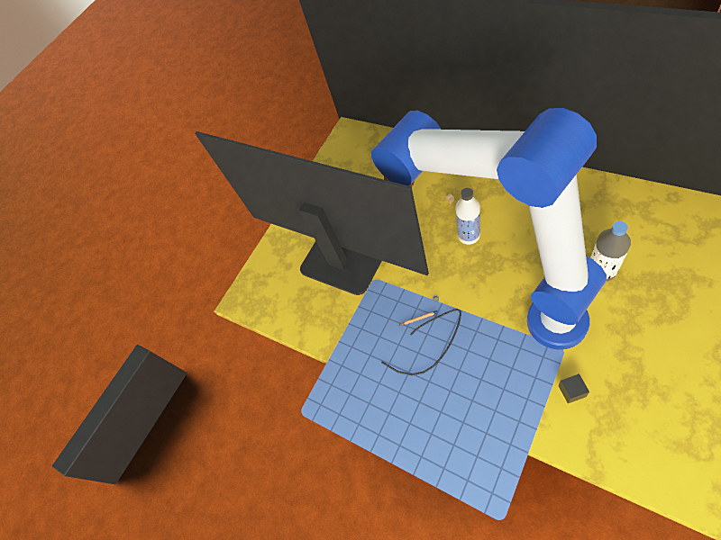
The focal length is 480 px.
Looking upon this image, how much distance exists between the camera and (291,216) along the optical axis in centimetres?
129.1

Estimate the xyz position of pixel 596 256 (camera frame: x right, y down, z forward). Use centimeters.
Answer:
(55.9, -3.3, 114.5)

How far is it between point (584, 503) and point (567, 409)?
36.01 inches

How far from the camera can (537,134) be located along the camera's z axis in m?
0.729

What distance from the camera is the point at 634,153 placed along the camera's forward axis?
1.262 metres

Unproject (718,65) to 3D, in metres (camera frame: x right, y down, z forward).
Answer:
(0.731, -0.418, 0.984)

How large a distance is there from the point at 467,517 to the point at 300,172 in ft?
4.784

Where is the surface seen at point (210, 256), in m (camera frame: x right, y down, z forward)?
(-0.835, -0.078, 2.687)

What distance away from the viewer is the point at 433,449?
110.0 cm

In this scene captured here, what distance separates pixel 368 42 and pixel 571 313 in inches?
36.25

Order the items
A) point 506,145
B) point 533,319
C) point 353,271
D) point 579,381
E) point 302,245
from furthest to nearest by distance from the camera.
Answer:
point 302,245, point 353,271, point 533,319, point 579,381, point 506,145

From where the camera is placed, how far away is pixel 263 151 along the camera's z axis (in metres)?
1.057

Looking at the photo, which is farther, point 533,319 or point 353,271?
point 353,271

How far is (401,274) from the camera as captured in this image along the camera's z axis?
52.77 inches

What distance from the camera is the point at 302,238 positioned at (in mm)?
1479

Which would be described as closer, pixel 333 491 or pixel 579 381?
pixel 579 381

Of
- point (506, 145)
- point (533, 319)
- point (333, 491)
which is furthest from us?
point (333, 491)

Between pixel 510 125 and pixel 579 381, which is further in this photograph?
pixel 510 125

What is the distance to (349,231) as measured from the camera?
3.948ft

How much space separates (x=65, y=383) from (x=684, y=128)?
9.194ft

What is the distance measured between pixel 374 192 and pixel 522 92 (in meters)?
0.571

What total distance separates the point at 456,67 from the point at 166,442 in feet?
6.493

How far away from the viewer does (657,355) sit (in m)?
1.094
